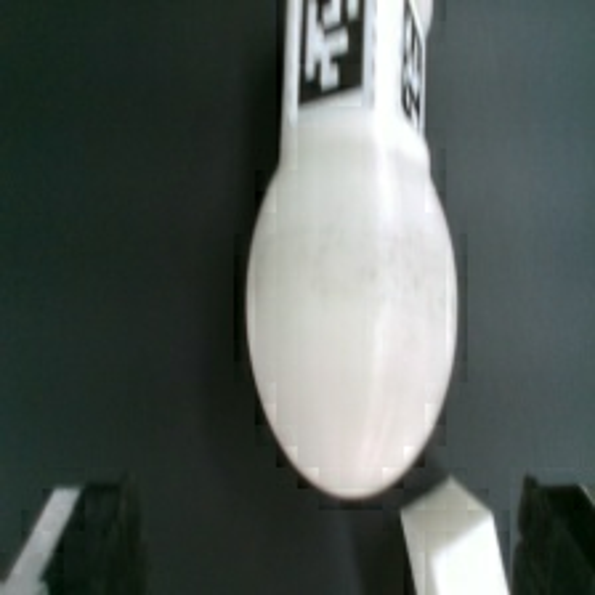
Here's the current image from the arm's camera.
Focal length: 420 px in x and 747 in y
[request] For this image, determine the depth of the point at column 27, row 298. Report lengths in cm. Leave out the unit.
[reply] 15.1
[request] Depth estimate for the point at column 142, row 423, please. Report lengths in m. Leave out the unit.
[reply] 0.151
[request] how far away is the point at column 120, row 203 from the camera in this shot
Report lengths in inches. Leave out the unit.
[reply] 6.1
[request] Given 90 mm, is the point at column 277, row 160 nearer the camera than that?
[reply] No
